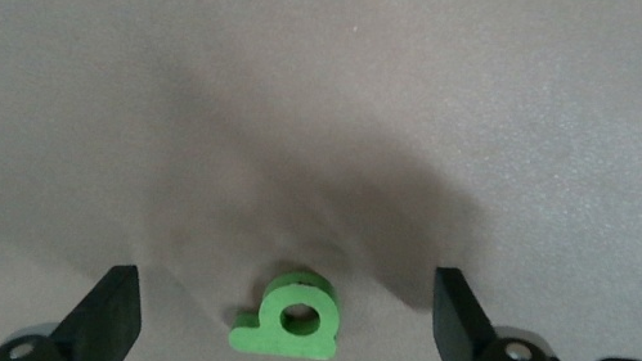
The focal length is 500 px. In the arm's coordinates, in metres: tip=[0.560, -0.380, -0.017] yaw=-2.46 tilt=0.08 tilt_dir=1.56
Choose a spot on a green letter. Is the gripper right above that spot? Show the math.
Green letter: at (291, 319)
Spot straight below the gripper: (286, 295)
Error right in the picture ≈ 0.003 m
Error up in the picture ≈ -0.001 m
Picture right, in the arm's axes = (cos(yaw), sin(yaw)) = (cos(-2.46), sin(-2.46)) = (-0.777, -0.630)
Picture up, in the arm's axes = (-sin(yaw), cos(yaw)) = (0.630, -0.777)
Move = error right * picture right + error up * picture up = 0.003 * (-0.777, -0.630) + (-0.001) * (0.630, -0.777) = (-0.003, -0.001) m
Goal = tip + move = (0.560, -0.380) + (-0.003, -0.001) = (0.557, -0.381) m
Length of the move = sqrt((-0.003)^2 + (-0.001)^2) = 0.003 m
Lined up (within 0.02 m)? 0.003 < 0.02, so yes
